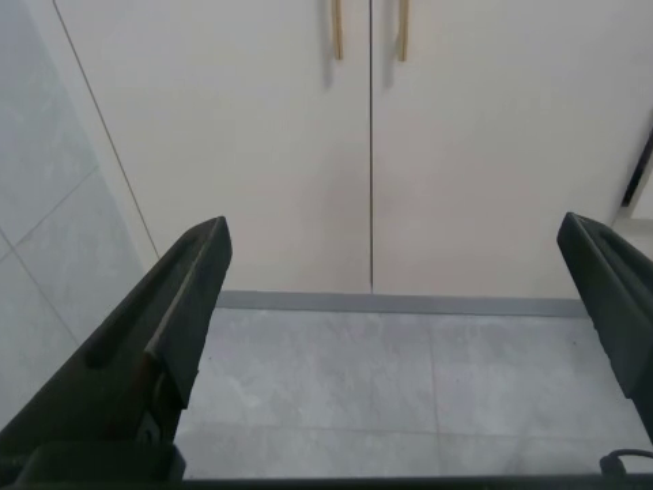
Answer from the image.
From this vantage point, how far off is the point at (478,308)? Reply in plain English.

94.0 cm, roughly.

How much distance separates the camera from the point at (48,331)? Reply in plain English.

64.2 cm.

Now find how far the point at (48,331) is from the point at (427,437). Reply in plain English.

My estimate is 61.5 cm.

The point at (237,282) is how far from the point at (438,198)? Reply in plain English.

Roughly 42.1 cm.

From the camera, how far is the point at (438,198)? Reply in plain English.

71.3 cm from the camera.

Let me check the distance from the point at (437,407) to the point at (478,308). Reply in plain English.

I'd say 24.8 cm.

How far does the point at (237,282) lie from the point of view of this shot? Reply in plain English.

It's about 88.4 cm away.

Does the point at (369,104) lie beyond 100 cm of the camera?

Nope.

